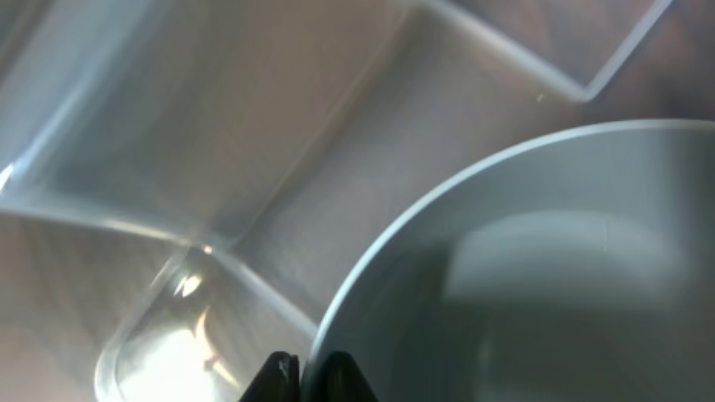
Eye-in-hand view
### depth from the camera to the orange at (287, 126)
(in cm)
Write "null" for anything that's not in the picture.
null

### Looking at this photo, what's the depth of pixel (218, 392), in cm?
About 16.2 centimeters.

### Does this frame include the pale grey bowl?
Yes.

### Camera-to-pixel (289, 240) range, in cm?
I'd estimate 16.3 centimeters.

